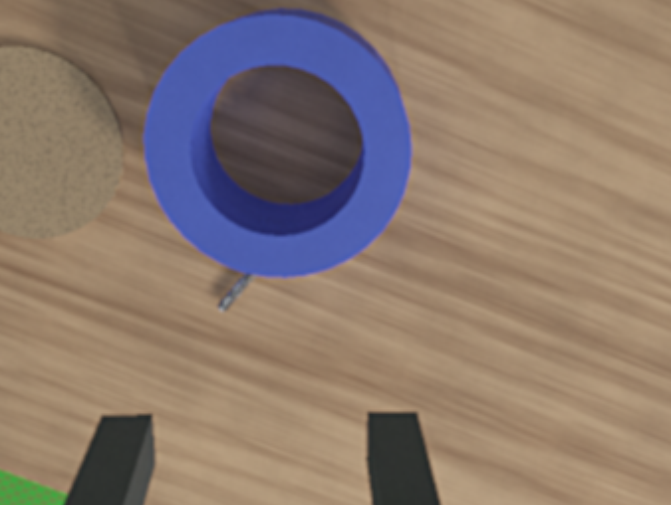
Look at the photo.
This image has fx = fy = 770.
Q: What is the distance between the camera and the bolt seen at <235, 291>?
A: 39.8 cm.
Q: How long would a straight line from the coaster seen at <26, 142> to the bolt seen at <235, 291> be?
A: 12.8 cm.
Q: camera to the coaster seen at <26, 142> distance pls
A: 37.6 cm.
